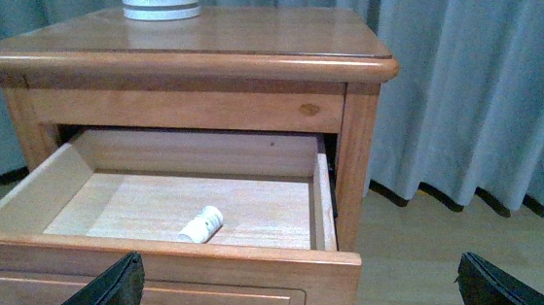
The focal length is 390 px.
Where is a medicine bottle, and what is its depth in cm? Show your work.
Position in the image: (201, 225)
Opposite edges: (191, 218), (210, 237)
Span in the image = √((210 - 191)² + (237 - 218)²) = 27 px
Physical span ≈ 3.2 cm
Depth = focal length · physical span / span in the image = 390 · 3.2 / 27 = 46.2 cm
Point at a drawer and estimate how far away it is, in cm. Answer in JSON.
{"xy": [237, 278], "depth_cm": 30.2}
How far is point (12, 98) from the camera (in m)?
0.484
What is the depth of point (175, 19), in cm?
62.6
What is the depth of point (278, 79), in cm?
43.3
